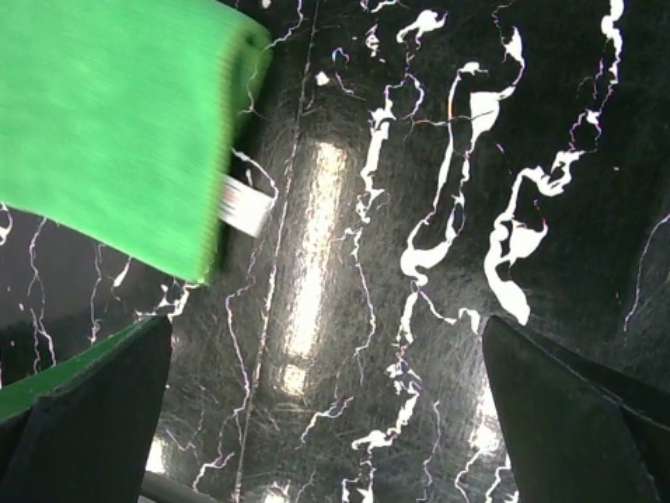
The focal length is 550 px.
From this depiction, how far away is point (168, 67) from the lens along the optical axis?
27.2 cm

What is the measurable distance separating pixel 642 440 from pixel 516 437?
54 mm

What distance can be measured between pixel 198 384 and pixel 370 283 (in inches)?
5.01

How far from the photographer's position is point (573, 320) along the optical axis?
249mm

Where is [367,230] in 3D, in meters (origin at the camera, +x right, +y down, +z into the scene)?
(0.016, -0.011, 0.276)

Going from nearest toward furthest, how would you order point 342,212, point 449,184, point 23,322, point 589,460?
point 589,460 < point 449,184 < point 342,212 < point 23,322

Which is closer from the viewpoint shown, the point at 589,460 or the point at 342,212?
the point at 589,460

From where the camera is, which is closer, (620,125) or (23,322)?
(620,125)

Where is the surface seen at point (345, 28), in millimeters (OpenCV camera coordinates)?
(5, -107, 264)

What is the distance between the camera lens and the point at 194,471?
338 millimetres

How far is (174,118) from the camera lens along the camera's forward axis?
0.910ft

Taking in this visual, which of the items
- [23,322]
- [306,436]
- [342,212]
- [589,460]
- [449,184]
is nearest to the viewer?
[589,460]

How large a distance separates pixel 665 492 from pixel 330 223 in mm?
221

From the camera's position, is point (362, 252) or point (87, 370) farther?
point (362, 252)

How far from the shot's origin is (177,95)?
0.27 metres

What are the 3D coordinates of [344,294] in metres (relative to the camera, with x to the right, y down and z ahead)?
(0.005, 0.023, 0.286)

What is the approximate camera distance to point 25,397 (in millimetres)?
90

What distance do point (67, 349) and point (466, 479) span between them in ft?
0.86

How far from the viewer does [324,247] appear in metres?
0.28

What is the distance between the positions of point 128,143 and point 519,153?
19.4cm

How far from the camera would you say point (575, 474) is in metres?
0.10

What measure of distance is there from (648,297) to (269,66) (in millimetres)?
209

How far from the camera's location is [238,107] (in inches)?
11.17
